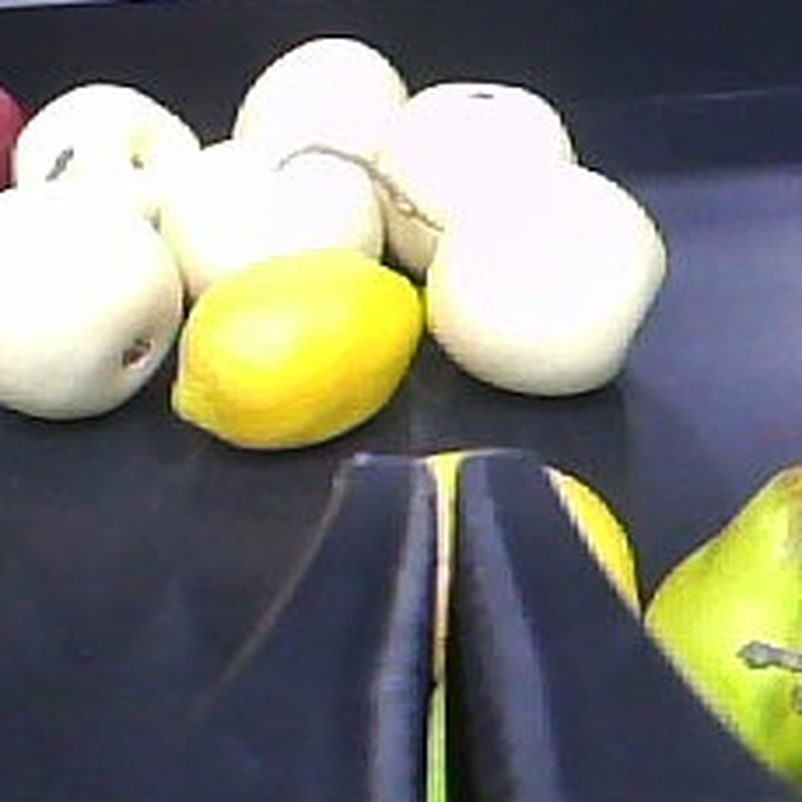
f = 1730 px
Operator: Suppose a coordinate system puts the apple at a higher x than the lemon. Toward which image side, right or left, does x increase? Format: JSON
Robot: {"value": "left"}
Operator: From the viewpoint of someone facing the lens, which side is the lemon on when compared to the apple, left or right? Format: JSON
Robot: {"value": "left"}
